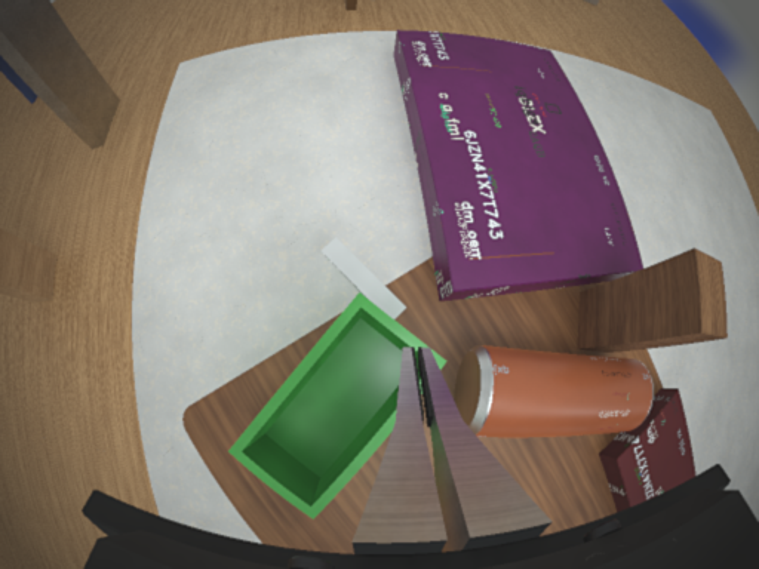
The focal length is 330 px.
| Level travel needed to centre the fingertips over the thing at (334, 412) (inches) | 1.5 inches |
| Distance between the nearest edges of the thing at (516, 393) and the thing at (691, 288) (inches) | 0.2 inches |
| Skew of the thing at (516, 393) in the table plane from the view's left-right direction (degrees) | 8 deg |
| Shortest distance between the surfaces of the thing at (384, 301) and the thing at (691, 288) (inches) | 5.3 inches |
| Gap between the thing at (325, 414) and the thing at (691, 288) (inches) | 4.6 inches |
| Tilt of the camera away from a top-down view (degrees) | 13 deg |
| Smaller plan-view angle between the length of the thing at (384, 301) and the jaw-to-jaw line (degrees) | 45 deg |
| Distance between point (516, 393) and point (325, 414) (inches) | 4.4 inches |
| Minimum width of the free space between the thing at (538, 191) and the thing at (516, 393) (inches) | 1.2 inches |
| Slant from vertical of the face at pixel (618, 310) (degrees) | 0 deg |
